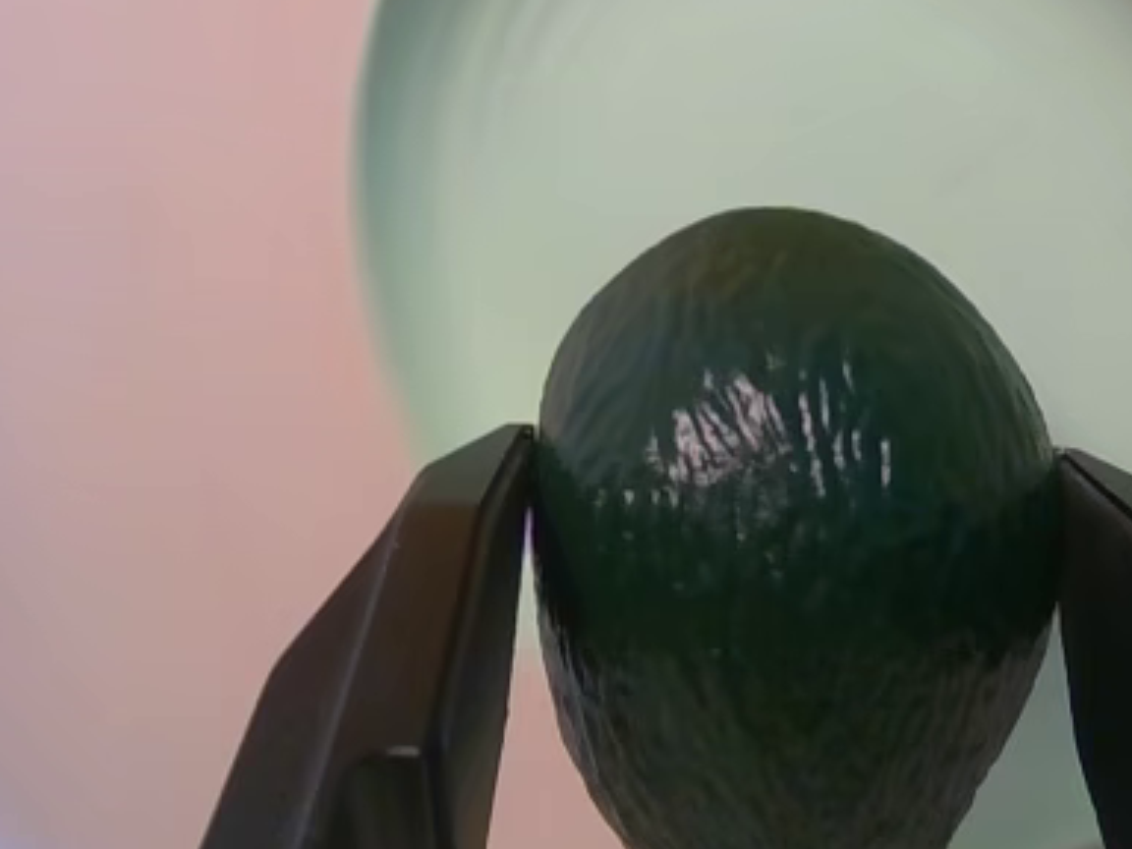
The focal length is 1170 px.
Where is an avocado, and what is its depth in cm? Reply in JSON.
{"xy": [794, 529], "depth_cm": 9.8}
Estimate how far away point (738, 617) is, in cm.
9.9
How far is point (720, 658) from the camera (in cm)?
10.0
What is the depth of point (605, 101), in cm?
21.2
